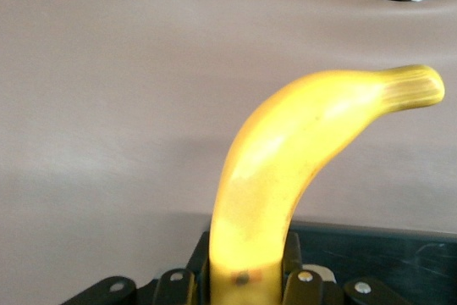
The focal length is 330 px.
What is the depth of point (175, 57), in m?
0.376
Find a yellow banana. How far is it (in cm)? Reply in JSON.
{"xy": [311, 119], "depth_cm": 12.7}
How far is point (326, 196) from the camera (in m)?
0.363
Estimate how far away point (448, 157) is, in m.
0.377
